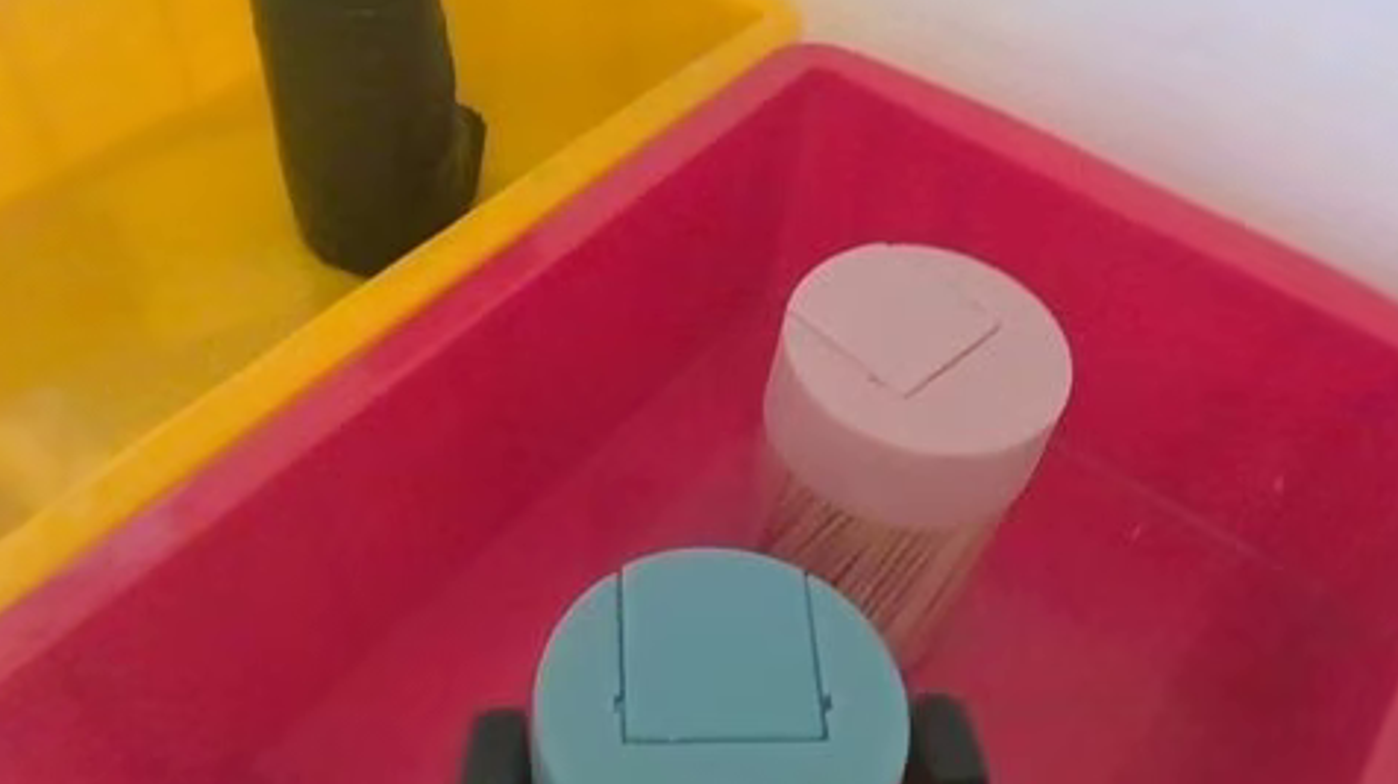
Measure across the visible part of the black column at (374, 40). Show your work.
Actual size ≈ 4.3 cm
Edges: (258, 55), (448, 31)
Size in the image = √((448 - 258)² + (55 - 31)²) = 192 px
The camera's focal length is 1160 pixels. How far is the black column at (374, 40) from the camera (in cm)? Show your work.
Distance from the camera = focal length · actual size / size in the image = 1160 · 4.3 / 192 = 26.0 cm
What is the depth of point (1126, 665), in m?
0.251
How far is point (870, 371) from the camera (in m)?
0.185
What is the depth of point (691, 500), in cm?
27.3
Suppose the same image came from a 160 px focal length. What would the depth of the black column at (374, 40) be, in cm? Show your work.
Distance from the camera = focal length · actual size / size in the image = 160 · 4.3 / 192 = 3.6 cm
